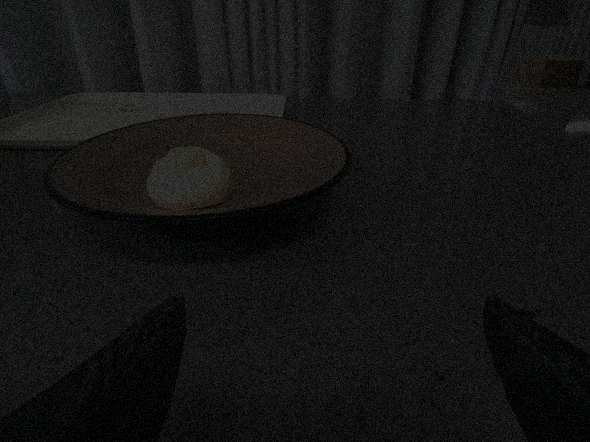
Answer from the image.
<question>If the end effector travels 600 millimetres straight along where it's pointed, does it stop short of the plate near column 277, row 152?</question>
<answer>Nope</answer>
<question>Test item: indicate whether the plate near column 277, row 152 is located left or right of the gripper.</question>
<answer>Left</answer>
